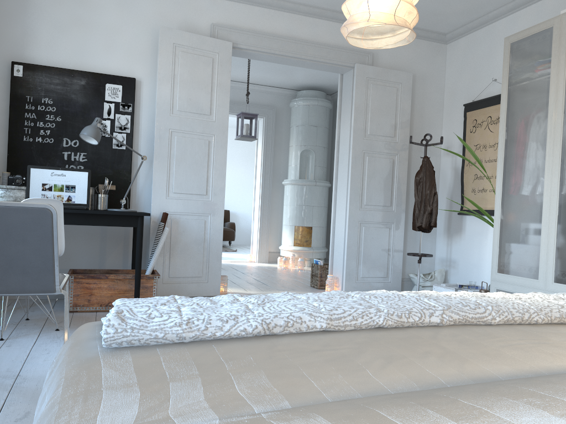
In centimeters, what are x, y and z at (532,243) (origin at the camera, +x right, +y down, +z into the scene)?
(278, 25, 546)

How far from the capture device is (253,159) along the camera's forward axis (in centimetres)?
1193

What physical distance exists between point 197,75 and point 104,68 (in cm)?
78

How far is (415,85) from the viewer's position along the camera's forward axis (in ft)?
17.2

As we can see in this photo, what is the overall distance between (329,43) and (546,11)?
1.92 m

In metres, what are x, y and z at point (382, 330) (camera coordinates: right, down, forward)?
(0.22, 0.24, 1.06)

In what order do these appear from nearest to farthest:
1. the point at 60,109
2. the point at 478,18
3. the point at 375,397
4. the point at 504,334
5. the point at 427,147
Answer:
the point at 375,397 < the point at 504,334 < the point at 60,109 < the point at 478,18 < the point at 427,147

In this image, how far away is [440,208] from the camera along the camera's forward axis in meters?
5.35

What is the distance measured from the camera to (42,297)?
4050 millimetres

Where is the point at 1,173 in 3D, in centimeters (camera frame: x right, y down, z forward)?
(-226, -38, 394)

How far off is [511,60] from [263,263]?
4579mm

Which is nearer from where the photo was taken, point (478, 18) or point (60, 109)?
point (60, 109)

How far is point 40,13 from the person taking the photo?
13.1 ft

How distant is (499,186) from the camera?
3573 mm

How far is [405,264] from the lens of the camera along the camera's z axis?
527 centimetres

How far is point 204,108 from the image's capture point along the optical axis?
4375 millimetres

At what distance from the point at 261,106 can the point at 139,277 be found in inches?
187

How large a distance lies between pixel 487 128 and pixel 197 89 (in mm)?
2751

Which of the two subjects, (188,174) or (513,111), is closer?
(188,174)

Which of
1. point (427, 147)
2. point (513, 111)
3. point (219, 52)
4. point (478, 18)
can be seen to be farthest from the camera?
point (513, 111)

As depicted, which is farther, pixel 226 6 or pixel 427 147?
pixel 427 147

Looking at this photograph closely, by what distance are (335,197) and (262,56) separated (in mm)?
1632

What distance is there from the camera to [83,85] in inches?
161
